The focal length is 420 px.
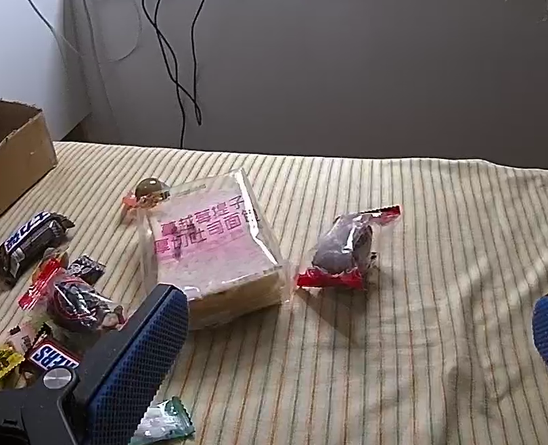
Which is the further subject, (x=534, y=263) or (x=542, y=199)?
(x=542, y=199)

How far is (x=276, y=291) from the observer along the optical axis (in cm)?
25.7

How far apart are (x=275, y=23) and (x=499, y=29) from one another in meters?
0.362

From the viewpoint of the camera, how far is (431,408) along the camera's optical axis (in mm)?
199

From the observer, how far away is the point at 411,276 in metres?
0.276

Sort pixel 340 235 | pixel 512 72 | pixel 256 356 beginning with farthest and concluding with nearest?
pixel 512 72 > pixel 340 235 > pixel 256 356

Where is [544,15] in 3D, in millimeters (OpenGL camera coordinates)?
(419, 326, -496)

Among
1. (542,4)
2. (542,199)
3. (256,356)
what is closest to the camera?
(256,356)

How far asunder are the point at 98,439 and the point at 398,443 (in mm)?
169

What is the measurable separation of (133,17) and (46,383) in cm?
73.1

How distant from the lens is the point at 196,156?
1.351 feet

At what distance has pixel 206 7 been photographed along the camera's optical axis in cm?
61.6

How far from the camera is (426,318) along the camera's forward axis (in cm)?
24.6

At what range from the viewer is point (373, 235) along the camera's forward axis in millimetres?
309

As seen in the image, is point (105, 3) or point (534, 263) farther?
point (105, 3)

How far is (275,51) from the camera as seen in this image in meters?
0.642

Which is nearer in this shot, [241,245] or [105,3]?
[241,245]

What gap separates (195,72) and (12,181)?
0.425 meters

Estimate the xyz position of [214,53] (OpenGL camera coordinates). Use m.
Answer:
(-0.110, 0.281, -0.666)

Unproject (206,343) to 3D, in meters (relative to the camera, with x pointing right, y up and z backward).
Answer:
(-0.044, -0.075, -0.252)

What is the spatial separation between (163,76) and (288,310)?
0.595 m

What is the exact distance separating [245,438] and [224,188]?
171 millimetres

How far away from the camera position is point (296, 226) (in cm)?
32.6
